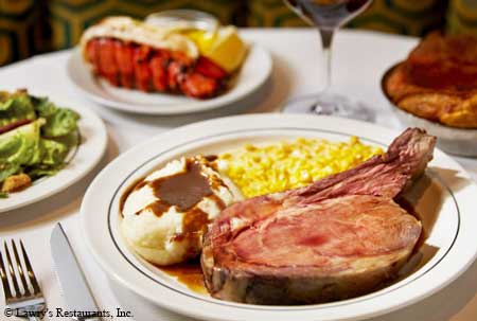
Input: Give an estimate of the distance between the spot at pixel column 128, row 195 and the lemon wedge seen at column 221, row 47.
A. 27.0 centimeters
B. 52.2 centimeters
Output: A. 27.0 centimeters
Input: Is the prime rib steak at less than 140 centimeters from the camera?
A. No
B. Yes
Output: B. Yes
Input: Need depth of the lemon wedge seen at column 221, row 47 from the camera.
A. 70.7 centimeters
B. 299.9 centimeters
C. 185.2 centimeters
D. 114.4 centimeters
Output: D. 114.4 centimeters
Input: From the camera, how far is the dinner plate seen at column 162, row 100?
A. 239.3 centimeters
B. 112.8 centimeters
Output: B. 112.8 centimeters
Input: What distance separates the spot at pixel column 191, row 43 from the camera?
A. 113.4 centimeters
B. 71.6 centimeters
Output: A. 113.4 centimeters
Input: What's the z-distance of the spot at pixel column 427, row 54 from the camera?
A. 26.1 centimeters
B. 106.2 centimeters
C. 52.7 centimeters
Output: B. 106.2 centimeters
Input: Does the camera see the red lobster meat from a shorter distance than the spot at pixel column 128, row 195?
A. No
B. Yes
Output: A. No
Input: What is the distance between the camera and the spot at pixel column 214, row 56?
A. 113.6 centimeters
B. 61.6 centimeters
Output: A. 113.6 centimeters
